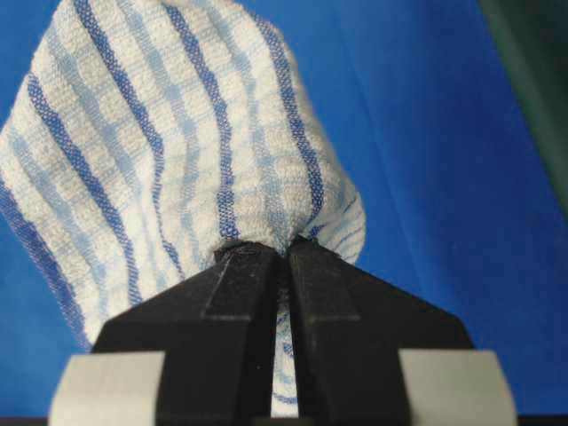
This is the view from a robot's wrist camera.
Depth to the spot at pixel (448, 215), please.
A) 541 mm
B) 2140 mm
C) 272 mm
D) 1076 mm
A
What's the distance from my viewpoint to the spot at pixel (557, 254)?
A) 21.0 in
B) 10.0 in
A
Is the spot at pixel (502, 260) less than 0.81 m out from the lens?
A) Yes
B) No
A
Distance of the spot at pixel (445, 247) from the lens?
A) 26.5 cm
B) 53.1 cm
B
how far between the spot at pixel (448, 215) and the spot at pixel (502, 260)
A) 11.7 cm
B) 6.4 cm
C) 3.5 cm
B
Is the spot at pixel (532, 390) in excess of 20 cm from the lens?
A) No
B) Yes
B
